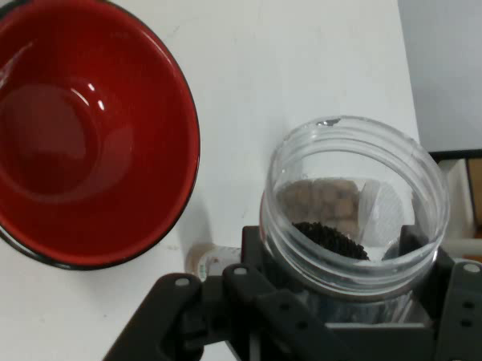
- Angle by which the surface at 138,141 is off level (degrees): 60
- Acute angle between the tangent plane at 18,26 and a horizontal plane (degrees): 58
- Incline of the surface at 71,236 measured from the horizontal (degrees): 67
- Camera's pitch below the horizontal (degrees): 41
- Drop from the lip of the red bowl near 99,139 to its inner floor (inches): 2.3
